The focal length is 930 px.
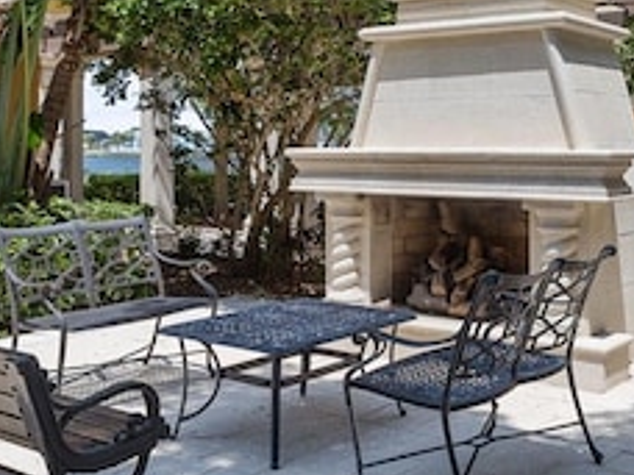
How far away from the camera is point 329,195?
7.66 meters

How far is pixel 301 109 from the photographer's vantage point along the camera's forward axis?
416 inches

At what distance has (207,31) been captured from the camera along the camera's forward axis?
916 cm

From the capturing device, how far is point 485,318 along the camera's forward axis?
4.54 meters

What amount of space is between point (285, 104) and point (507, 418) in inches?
212

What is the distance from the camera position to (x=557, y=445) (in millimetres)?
5444

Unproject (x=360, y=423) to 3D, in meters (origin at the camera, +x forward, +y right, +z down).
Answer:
(5.83, 0.27, 1.11)

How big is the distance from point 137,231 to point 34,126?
3285 mm

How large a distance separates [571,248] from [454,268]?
1.53 metres

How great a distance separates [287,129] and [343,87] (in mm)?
921

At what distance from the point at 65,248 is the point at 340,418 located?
10.8 ft

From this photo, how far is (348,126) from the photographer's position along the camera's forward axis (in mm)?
12107

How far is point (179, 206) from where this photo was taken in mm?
17691

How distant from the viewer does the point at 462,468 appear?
5053mm

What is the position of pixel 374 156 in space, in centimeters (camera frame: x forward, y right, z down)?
(724, 45, -64)

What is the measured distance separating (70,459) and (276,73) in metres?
6.92

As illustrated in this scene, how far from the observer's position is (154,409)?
12.8 feet

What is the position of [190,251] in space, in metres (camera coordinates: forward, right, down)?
(12.68, -1.69, 0.15)

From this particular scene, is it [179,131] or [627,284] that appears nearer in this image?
[627,284]
